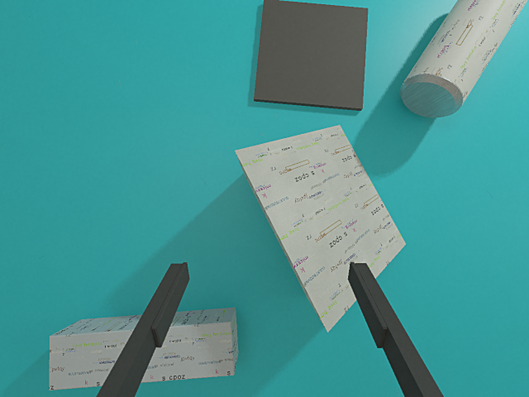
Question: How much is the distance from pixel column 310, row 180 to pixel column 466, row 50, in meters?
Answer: ~0.168 meters

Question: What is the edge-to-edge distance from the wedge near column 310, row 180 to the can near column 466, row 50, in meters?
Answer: ~0.062 meters

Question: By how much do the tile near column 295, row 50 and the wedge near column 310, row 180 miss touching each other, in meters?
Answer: ~0.017 meters

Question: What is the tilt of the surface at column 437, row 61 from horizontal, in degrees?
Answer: ~37 degrees

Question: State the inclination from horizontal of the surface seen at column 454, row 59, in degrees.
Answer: ~15 degrees

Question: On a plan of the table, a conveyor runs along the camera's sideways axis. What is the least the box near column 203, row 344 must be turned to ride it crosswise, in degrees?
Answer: ~82 degrees

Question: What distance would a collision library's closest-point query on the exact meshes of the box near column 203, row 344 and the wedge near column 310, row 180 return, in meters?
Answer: ~0.064 meters

